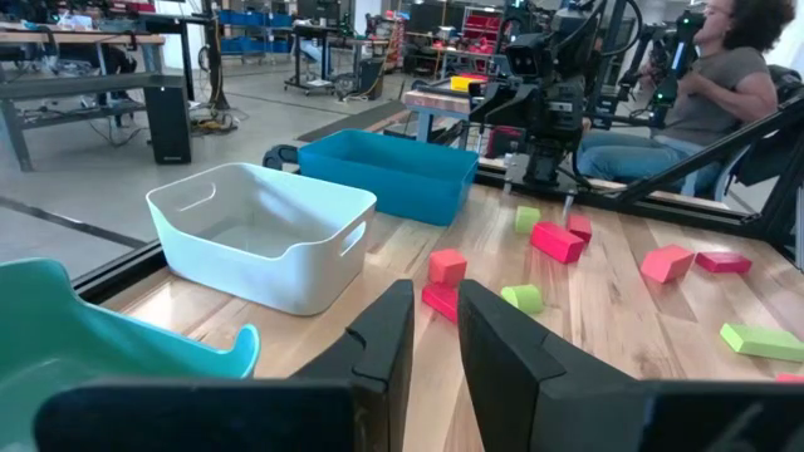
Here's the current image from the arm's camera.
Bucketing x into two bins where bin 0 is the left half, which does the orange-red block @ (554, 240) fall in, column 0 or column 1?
Column 1.
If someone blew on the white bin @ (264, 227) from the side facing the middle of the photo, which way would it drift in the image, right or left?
Left.
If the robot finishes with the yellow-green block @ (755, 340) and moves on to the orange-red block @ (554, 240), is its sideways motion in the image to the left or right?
Left.
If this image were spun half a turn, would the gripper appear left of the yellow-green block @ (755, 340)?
No.
